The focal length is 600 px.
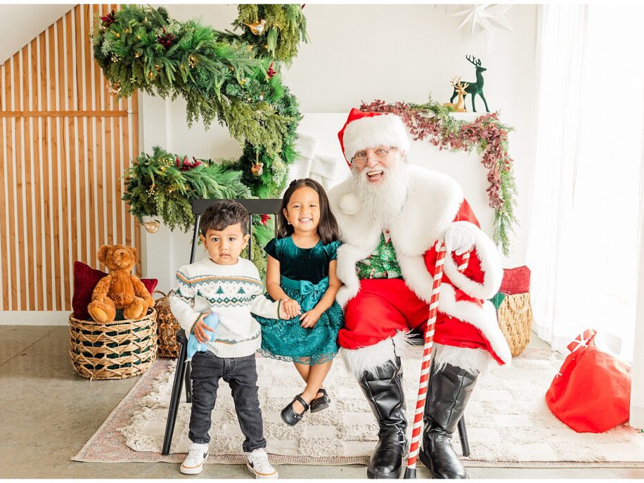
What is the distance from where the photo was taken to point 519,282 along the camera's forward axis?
345 centimetres

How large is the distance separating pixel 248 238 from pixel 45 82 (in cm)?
286

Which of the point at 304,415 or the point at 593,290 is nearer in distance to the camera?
the point at 304,415

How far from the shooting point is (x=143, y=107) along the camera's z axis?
13.7 feet

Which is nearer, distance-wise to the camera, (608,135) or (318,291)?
(318,291)

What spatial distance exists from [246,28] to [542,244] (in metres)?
2.28

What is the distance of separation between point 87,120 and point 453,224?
3156 mm

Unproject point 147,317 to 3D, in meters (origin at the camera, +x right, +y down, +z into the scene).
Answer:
(-0.92, 0.40, 3.18)

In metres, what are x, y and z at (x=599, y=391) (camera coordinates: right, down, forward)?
(1.11, 0.60, 2.41)

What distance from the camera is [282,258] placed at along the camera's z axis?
2256mm

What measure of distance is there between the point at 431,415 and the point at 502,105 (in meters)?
2.79

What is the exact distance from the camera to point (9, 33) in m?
3.91

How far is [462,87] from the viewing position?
404 cm

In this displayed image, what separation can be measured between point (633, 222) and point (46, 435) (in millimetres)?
2808

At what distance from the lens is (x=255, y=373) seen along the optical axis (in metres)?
2.11

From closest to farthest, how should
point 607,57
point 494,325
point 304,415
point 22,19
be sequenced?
point 494,325 < point 304,415 < point 607,57 < point 22,19

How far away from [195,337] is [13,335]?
8.56 feet

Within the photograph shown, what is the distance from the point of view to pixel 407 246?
87.0 inches

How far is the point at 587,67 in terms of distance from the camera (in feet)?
10.7

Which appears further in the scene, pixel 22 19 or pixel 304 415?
pixel 22 19

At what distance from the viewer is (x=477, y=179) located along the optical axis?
13.5ft

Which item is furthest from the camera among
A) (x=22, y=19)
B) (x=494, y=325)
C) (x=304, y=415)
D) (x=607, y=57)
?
(x=22, y=19)

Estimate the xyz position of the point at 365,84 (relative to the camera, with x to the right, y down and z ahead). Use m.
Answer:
(0.30, -1.10, 4.23)
